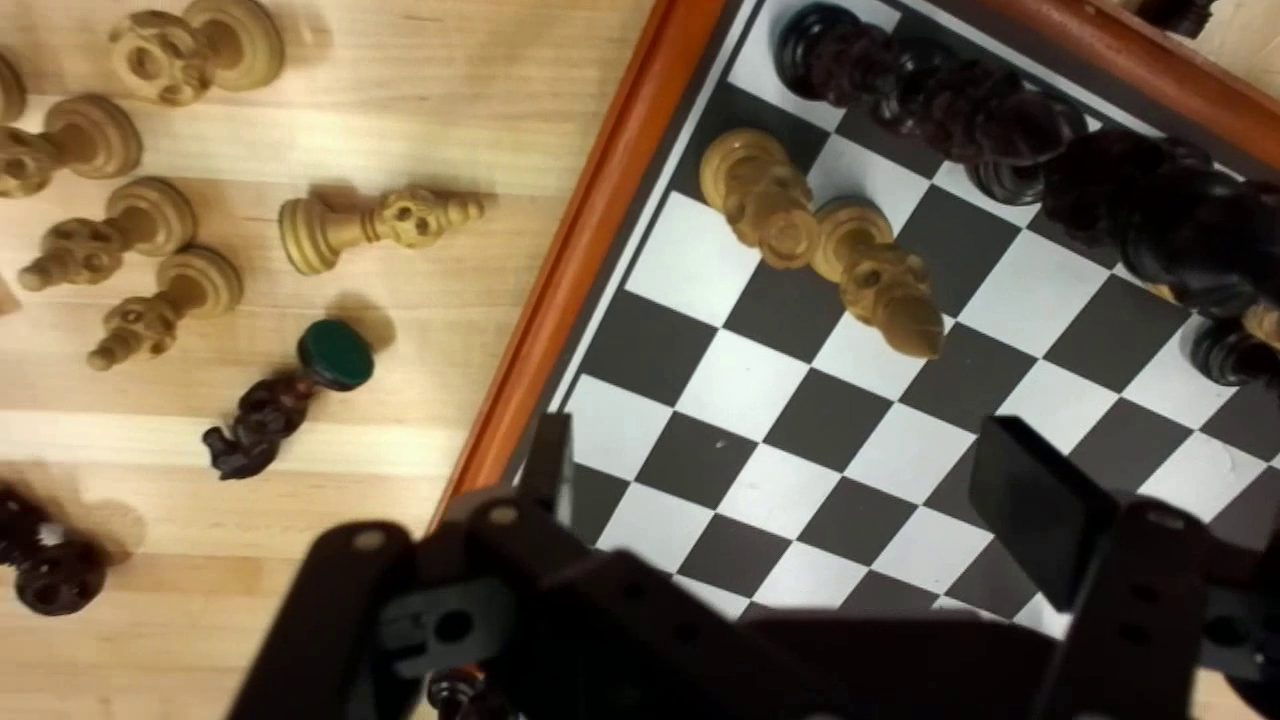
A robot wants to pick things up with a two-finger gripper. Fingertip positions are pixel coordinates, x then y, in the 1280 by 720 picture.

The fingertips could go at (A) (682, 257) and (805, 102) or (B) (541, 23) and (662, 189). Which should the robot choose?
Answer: A

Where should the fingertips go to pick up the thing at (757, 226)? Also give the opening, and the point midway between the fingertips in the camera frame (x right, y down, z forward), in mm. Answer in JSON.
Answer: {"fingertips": [[733, 273], [806, 126]], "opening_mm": 45, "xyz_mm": [35, -44, 204]}

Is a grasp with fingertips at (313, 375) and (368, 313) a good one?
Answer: Yes

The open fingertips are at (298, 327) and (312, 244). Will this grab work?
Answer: No

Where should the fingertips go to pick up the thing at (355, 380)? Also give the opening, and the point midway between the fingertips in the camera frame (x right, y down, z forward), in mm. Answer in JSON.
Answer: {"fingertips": [[281, 334], [405, 360]], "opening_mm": 48, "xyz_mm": [-115, -5, 285]}

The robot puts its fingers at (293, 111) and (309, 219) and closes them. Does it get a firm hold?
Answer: No

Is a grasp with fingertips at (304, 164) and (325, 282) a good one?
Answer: Yes

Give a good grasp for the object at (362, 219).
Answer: [[359, 314], [382, 124]]

